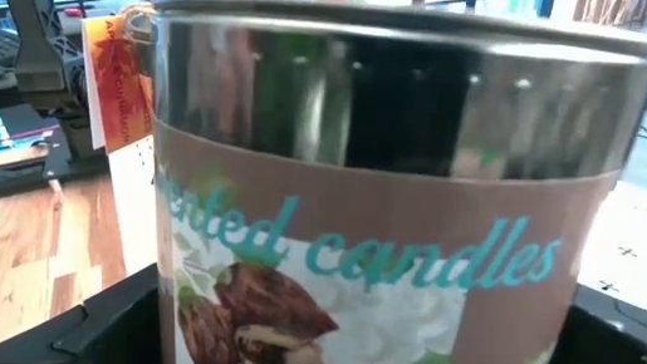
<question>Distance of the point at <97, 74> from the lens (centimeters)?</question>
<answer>It's about 15.0 cm away.</answer>
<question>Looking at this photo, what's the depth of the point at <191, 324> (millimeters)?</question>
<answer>Roughly 62 mm.</answer>
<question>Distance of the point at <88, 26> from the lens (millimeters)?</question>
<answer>It's about 146 mm away.</answer>
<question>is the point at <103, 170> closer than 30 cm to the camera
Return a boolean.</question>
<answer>false</answer>
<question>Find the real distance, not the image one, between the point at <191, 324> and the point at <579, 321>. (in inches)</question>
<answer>Around 2.6 in.</answer>
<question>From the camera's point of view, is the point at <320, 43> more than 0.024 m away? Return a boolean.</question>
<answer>true</answer>
